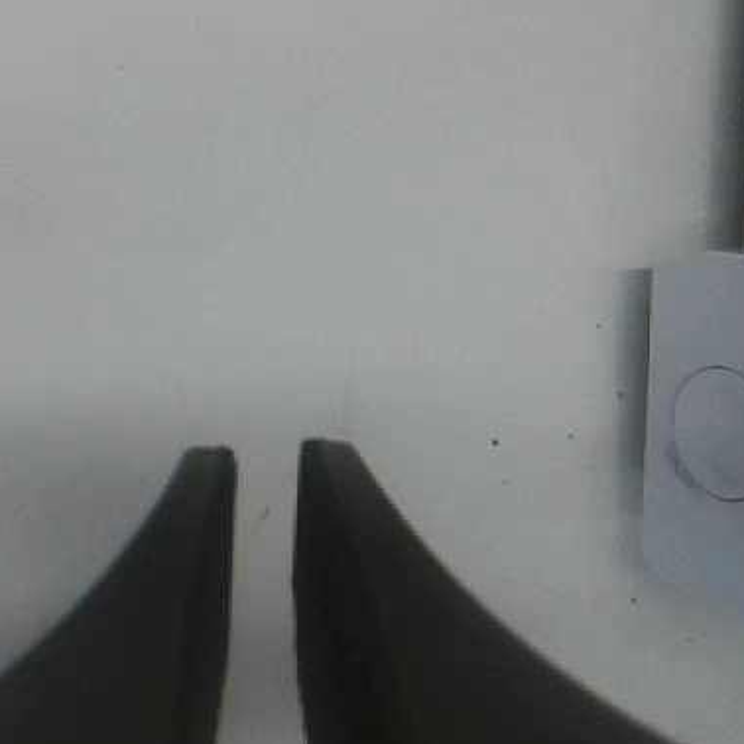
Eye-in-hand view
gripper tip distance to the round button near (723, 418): 19 cm
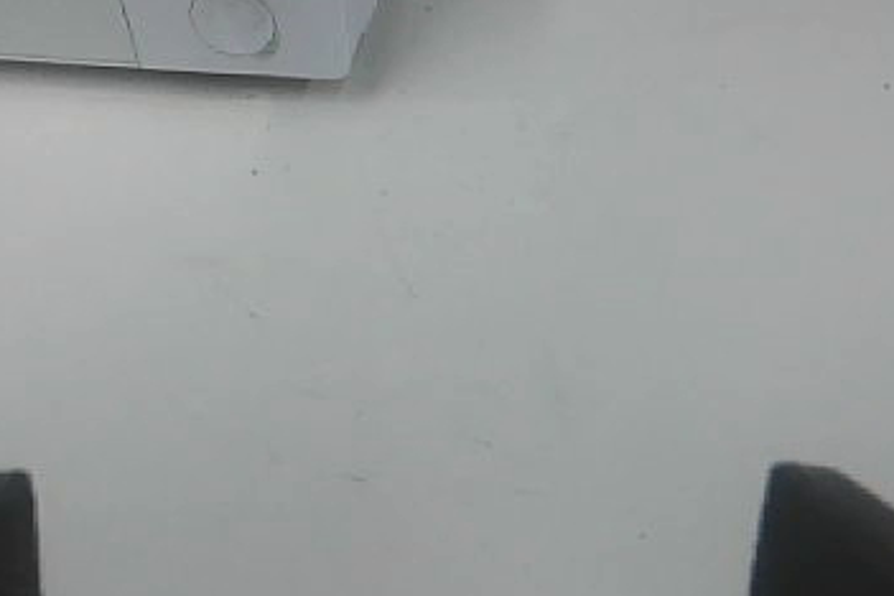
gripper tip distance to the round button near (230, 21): 42 cm
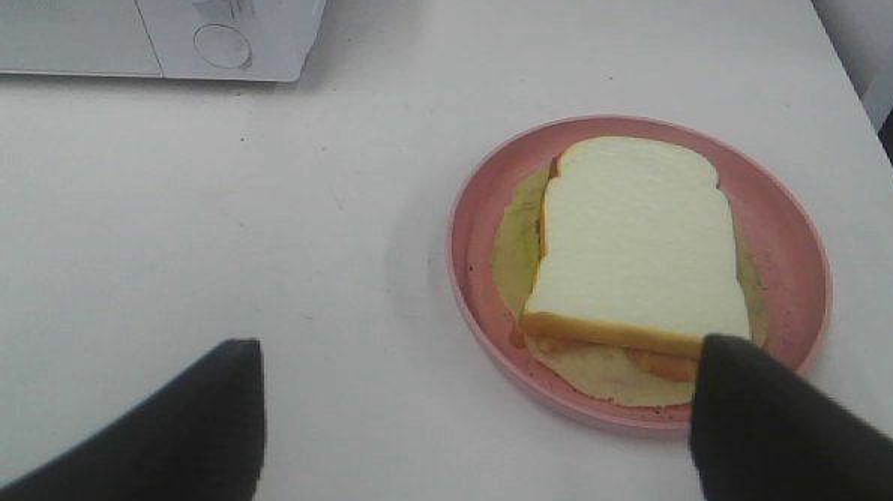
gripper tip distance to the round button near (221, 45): 43 cm
